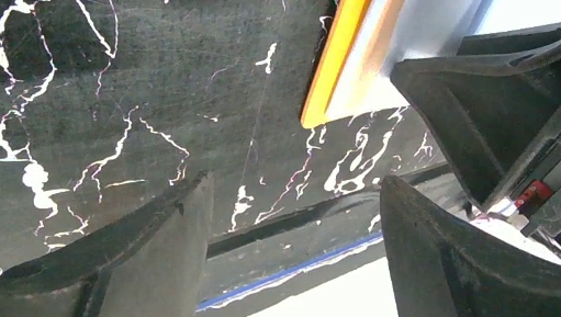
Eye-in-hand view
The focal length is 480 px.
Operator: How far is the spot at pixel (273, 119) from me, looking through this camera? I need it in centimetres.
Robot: 23 cm
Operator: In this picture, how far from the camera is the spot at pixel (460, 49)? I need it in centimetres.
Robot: 22 cm
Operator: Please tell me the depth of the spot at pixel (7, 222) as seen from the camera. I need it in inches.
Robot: 8 in
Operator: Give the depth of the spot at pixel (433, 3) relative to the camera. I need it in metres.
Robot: 0.20 m
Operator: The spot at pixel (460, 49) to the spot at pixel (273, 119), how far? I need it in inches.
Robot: 4 in
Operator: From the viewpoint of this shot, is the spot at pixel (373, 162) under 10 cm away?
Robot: No
